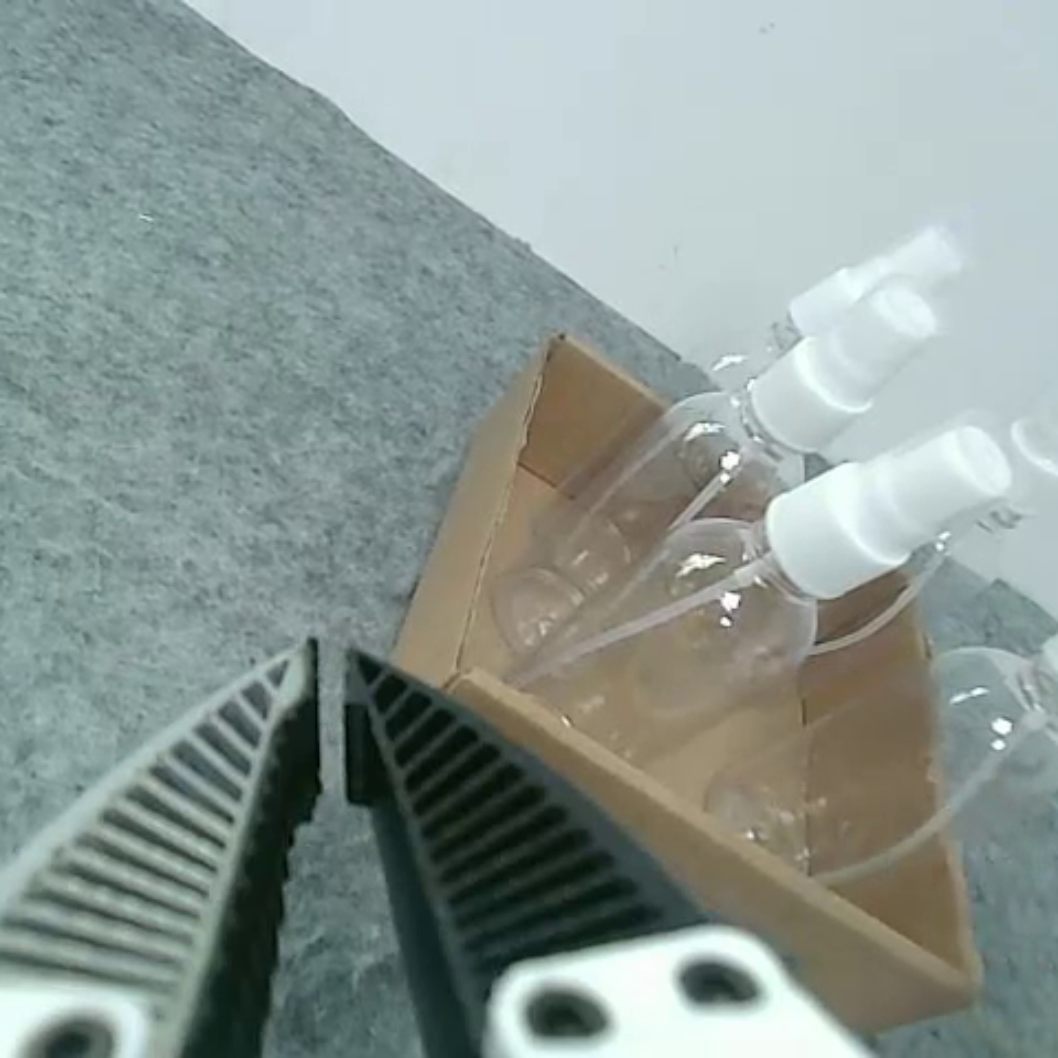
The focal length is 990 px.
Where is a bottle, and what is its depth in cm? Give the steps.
Location: (719, 452)
Edges: (494, 590), (929, 339)
Size in the image = sqrt((929 - 494)^2 + (590 - 339)^2) = 502 px
True size: about 13.3 cm
Distance from the camera = focal length * true size / size in the image = 990 * 13.3 / 502 = 26.2 cm
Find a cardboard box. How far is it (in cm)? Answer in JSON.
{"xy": [882, 946], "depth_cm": 22.6}
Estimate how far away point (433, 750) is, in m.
0.112
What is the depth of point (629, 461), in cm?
26.9
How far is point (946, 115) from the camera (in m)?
0.382
